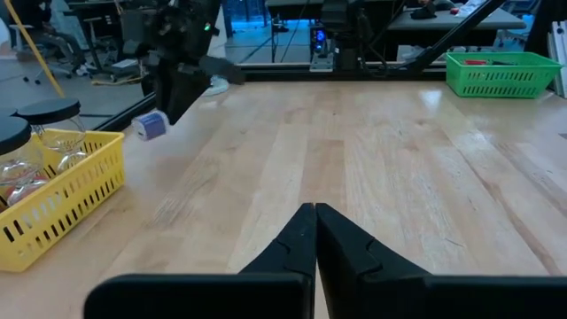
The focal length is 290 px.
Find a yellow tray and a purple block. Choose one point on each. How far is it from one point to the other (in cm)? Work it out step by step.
Yellow tray: at (53, 191), depth ~ 23.7 cm
Purple block: at (151, 124), depth ~ 37.2 cm
Offset in the image plane ~ 7.7 cm
Depth offset = 37.2 - 23.7 = 13.5 cm
Total distance = sqrt(offset in the image plane**2 + depth offset**2) = sqrt(7.7**2 + 13.5**2) = 15.5 cm
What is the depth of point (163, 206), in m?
0.287
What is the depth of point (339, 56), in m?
0.625
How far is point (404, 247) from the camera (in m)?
0.228
